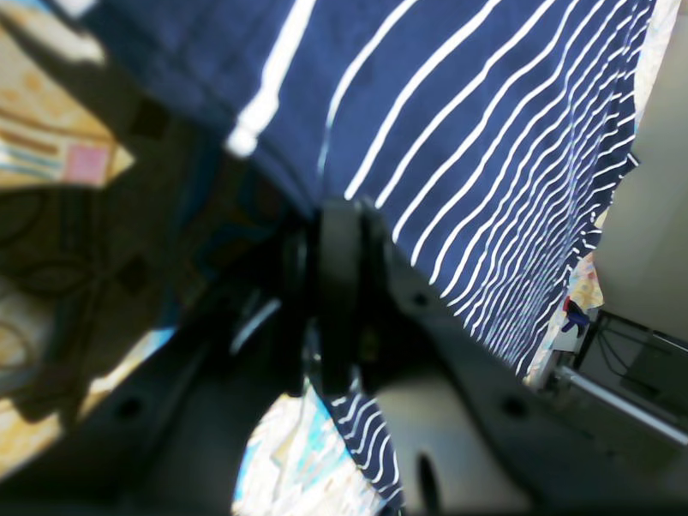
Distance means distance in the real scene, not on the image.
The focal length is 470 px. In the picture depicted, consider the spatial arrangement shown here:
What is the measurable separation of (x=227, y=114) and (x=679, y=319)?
1214 millimetres

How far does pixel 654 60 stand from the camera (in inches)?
25.39

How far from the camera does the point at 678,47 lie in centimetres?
66.3

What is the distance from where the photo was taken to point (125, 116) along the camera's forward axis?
0.281 ft

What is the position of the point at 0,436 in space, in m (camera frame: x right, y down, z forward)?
(-0.068, 0.036, 0.090)

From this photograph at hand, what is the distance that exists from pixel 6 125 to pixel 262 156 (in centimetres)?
4.9

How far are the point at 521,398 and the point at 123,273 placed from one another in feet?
0.267

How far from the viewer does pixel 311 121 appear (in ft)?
0.396

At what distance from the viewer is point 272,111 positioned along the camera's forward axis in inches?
4.21

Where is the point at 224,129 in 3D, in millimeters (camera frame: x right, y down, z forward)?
(-26, -28, 99)

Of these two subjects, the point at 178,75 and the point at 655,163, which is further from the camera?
the point at 655,163

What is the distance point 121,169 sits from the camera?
9.0 centimetres

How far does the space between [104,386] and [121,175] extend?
5.0 cm

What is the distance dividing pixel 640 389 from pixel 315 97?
2061 mm

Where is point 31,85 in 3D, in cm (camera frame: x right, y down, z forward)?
(-4.9, -2.7, 7.2)

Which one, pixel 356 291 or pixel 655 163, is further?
pixel 655 163

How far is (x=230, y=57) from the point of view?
93mm

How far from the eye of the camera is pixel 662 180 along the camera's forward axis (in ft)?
2.687

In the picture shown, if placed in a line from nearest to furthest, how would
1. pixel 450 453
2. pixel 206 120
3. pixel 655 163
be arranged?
pixel 450 453, pixel 206 120, pixel 655 163

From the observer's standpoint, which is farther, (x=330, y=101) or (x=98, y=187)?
(x=330, y=101)

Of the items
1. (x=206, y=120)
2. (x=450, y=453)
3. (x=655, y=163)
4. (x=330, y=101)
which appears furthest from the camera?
(x=655, y=163)

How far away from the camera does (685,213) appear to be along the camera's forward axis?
841mm
